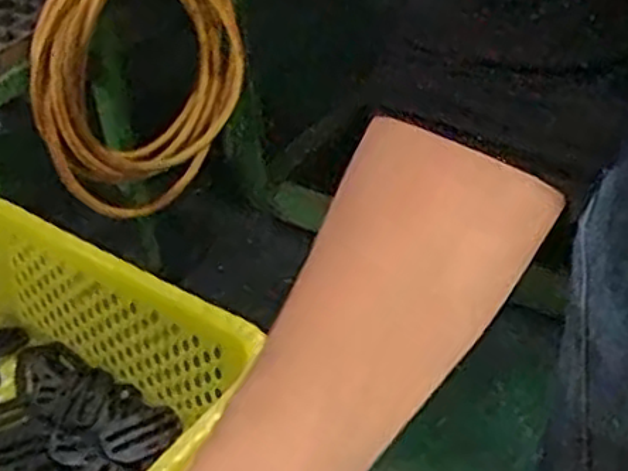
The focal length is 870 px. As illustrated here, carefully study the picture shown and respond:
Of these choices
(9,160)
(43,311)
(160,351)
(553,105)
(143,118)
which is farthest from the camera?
(143,118)

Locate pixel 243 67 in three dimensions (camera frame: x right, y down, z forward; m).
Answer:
(-0.110, -0.263, 1.342)

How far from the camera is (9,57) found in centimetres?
110.6

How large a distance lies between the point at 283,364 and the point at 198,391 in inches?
6.55

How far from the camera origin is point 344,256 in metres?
0.328

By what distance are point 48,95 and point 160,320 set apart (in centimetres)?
73.8

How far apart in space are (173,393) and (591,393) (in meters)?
0.248

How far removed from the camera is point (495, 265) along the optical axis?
330 mm

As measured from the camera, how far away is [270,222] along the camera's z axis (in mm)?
1515

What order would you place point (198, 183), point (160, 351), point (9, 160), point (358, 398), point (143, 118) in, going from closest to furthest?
point (358, 398) < point (160, 351) < point (9, 160) < point (143, 118) < point (198, 183)

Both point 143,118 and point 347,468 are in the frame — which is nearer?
point 347,468

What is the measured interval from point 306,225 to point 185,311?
1.124 meters

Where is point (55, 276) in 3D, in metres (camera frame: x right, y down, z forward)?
(-0.153, 0.024, 0.508)

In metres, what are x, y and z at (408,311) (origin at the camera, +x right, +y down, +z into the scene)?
(0.035, 0.028, 0.322)

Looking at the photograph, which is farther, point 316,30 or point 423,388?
point 316,30

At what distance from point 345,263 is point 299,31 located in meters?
1.144

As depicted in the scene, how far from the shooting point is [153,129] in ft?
4.231

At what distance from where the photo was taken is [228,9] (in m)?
1.308

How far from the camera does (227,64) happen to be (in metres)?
1.346

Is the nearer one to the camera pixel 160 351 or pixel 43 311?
pixel 160 351

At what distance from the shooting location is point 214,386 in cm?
46.0

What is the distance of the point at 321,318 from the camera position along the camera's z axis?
321 mm

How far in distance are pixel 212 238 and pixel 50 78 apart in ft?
1.426
